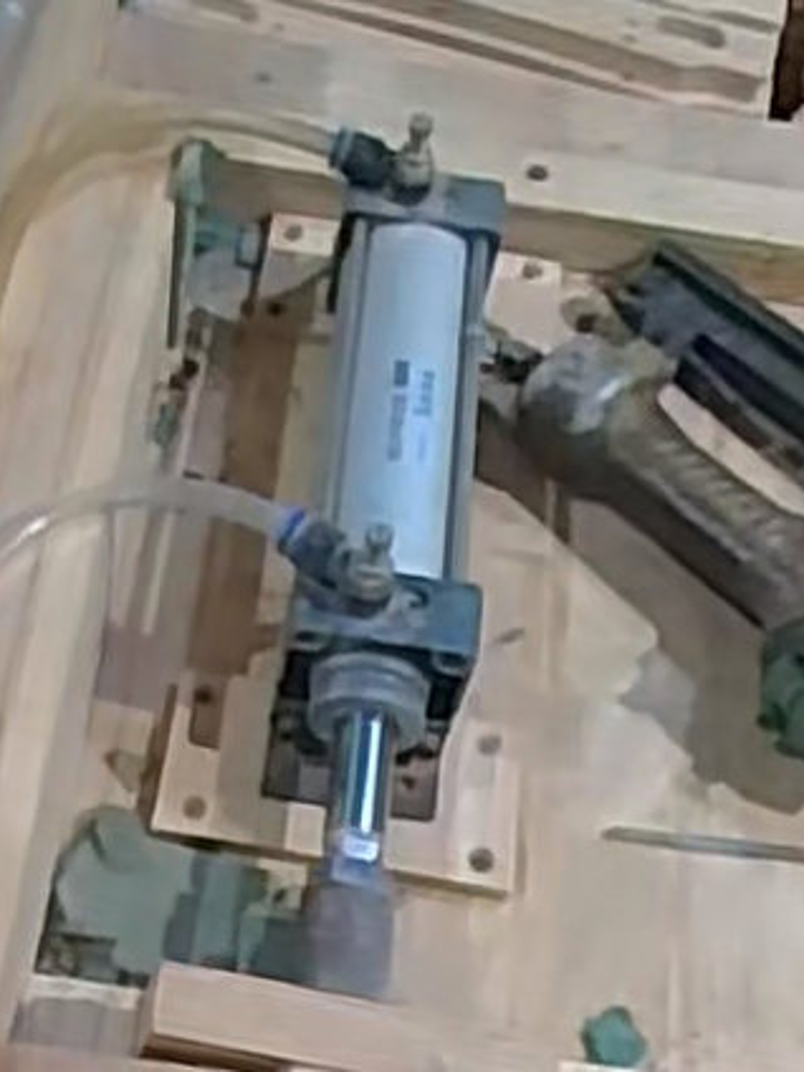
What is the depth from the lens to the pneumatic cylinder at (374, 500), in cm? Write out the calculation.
Edges: (413, 115), (352, 995)
Actual size across the line of sight ≈ 30.3 cm
Apparent size = √((413 - 352)² + (995 - 115)²) = 882 px
Focal length ≈ 1800 px
Distance = focal length × actual size / apparent size = 1800 × 30.3 / 882 = 61.8 cm
